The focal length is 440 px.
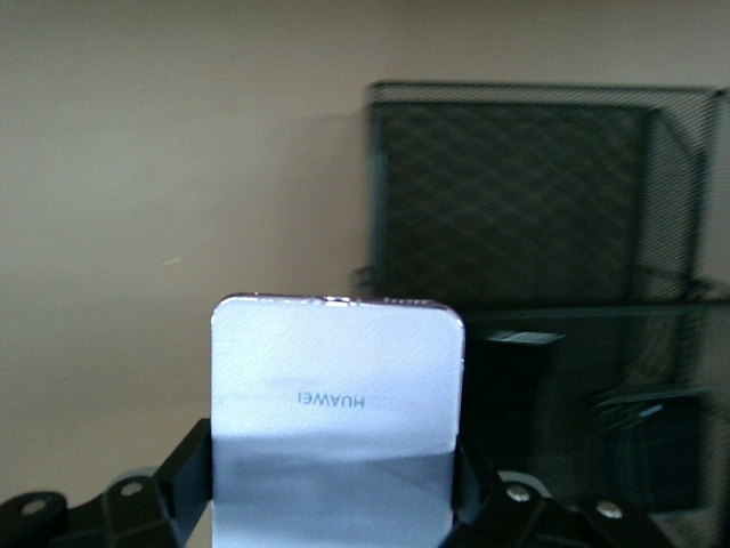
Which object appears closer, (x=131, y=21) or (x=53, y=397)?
(x=131, y=21)

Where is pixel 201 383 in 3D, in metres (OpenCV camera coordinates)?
(-0.149, 0.096, 0.394)

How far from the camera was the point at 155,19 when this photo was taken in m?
0.339

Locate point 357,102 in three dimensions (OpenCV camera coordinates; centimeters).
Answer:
(-0.9, -14.1, 35.9)

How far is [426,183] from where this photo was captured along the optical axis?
37.1 cm

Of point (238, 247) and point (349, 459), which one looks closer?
point (349, 459)

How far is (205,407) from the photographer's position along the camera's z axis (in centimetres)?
39.8

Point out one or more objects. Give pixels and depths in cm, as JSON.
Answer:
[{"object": "basket", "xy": [513, 194], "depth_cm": 37.8}]

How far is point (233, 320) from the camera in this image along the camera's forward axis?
13.6cm

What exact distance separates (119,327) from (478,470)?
0.358m

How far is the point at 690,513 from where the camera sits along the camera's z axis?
12.07 inches

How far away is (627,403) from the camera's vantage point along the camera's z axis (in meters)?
0.292

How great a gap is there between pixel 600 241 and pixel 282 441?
35.5 cm

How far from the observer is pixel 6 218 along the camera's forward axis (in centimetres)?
35.7

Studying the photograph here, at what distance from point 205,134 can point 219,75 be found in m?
0.047

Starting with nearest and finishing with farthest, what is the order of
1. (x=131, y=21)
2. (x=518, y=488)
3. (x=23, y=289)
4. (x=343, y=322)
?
(x=518, y=488) < (x=343, y=322) < (x=131, y=21) < (x=23, y=289)

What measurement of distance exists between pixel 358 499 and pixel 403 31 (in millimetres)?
343

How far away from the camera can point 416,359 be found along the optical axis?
133 mm
